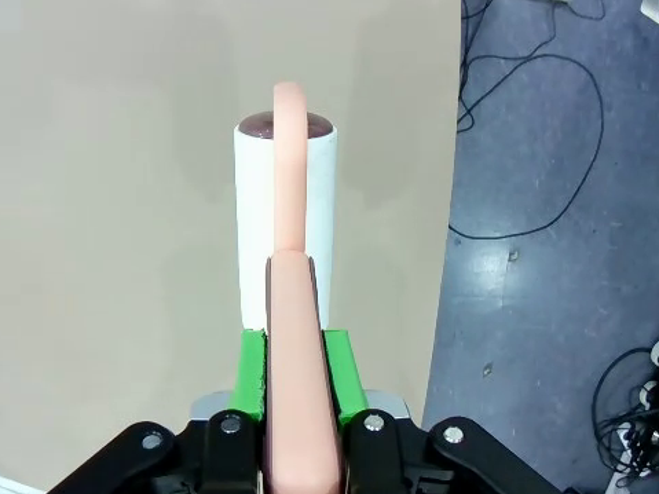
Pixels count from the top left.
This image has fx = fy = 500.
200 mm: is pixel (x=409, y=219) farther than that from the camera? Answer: yep
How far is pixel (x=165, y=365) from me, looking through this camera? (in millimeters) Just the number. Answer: 416
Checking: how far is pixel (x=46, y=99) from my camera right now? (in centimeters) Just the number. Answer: 36.7
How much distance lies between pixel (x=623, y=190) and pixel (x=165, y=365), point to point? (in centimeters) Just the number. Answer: 126.2
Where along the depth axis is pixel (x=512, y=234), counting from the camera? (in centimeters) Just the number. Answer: 124.3
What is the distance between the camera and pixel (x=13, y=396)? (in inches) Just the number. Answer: 17.1
